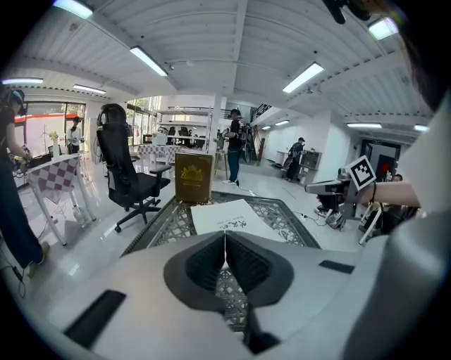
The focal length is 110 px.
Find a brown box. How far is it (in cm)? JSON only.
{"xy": [194, 178], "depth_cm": 44.6}
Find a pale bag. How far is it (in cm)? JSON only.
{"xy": [232, 217], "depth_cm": 40.0}
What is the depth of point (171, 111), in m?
3.044
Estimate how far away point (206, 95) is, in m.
3.210
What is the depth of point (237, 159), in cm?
251.1
